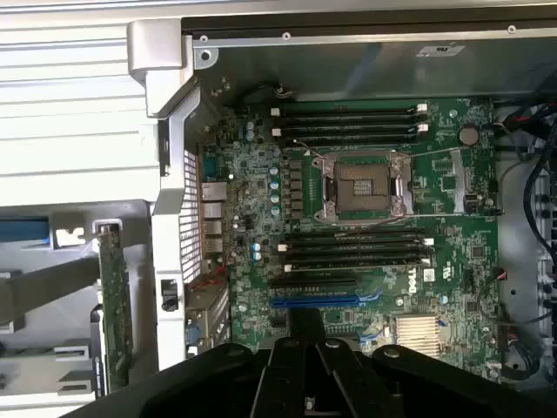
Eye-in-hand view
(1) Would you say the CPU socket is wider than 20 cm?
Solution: no
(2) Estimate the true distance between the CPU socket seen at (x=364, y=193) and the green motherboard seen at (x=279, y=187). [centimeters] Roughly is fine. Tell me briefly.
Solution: ~9 cm
